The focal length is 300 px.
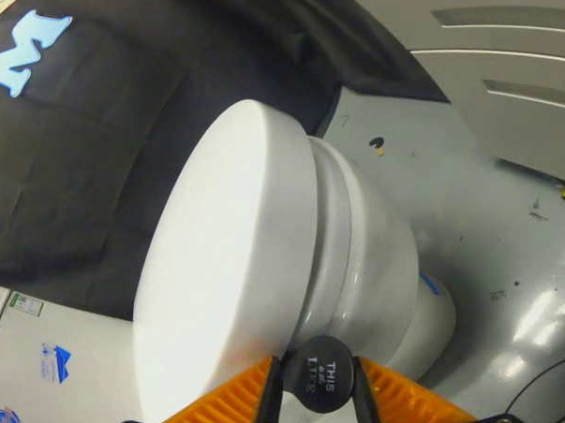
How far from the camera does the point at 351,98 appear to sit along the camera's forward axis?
1.165 m

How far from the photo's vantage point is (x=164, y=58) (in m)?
0.869

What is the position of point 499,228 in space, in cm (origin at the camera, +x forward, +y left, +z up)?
(43.6, -38.5, -3.1)

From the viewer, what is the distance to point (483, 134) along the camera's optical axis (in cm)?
39.8

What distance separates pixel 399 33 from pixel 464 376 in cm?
58.4

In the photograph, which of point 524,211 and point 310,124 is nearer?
point 524,211

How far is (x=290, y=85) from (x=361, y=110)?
30.4 cm

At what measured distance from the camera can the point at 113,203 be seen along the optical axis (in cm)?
93.7

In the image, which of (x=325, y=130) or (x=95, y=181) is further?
(x=325, y=130)

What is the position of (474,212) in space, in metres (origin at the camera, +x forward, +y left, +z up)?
(0.498, -0.367, 0.001)

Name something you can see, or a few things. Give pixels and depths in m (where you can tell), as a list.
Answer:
- grey floor [535, 280]: 0.336 m
- bowl [380, 259]
- seat [324, 252]
- cable [553, 367]
- lid [221, 259]
- tank [38, 372]

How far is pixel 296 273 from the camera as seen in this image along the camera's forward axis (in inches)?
5.83

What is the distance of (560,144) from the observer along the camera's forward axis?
248 millimetres

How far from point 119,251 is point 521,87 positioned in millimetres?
1190

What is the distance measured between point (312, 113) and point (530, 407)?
1.269 m

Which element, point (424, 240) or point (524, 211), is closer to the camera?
point (524, 211)

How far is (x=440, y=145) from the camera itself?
0.654m

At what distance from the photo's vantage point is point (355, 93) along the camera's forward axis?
116.6 centimetres
